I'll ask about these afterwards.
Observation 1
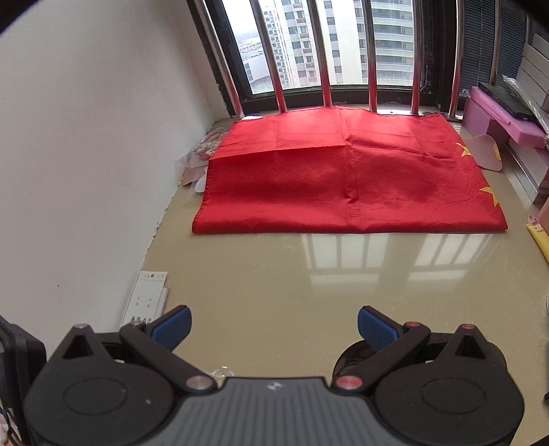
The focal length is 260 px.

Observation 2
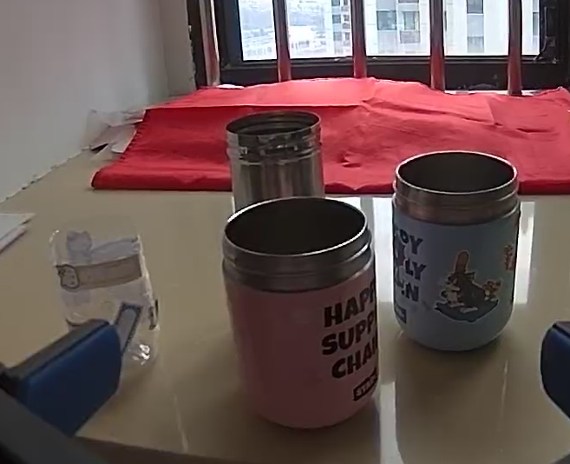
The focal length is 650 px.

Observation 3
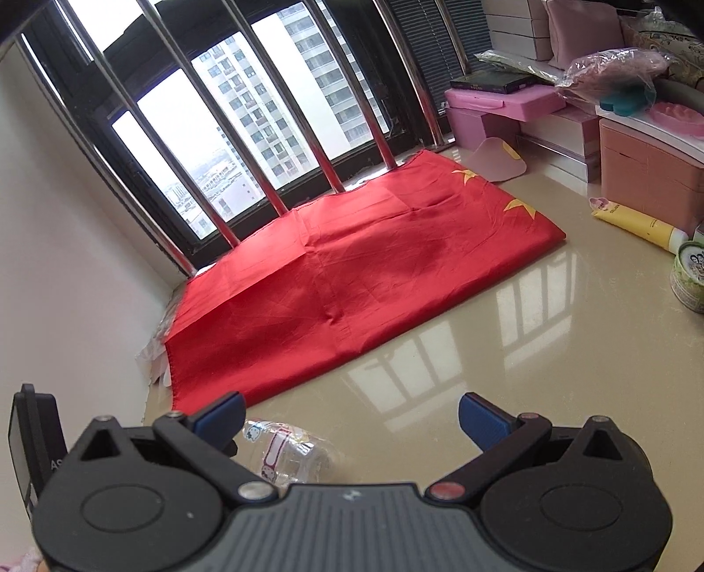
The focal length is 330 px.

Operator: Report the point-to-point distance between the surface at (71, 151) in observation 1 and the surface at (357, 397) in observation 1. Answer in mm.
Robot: 482
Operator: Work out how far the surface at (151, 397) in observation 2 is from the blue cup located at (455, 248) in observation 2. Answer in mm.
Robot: 214
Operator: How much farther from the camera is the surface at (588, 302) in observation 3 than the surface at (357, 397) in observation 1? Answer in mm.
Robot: 248
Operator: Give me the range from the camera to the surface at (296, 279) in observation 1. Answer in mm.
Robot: 404
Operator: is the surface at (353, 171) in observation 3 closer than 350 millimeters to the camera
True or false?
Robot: False.
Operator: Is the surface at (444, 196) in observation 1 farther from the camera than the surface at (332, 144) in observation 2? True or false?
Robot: False.
